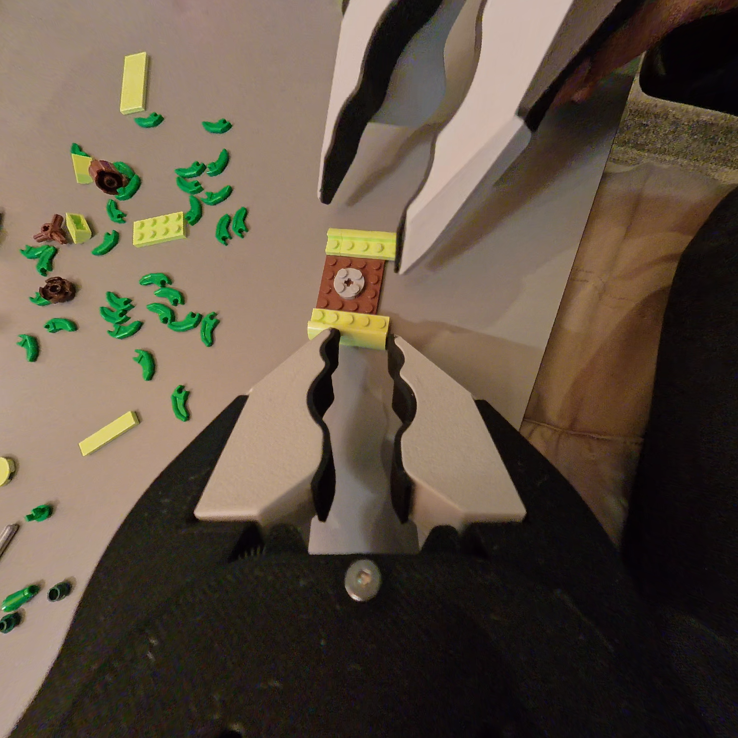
### Could you check if the spot at pixel (597, 148) is closer to the camera than 40 cm? Return a boolean.
True

### How far does the camera sit from the spot at pixel (706, 251) (cm)?
Approximately 13.6 cm

### Which is the closer of the two, the spot at pixel (173, 59) or the spot at pixel (386, 37)?
The spot at pixel (386, 37)

### Guess how far the spot at pixel (186, 136) is from the lens. (Unit: cm)
Approximately 20.1 cm

### What's the z-distance of the spot at pixel (42, 296) from the camera (cm)?
Approximately 18.0 cm

### What's the depth of the spot at pixel (165, 186) in this frame (cm)?
Approximately 19.5 cm

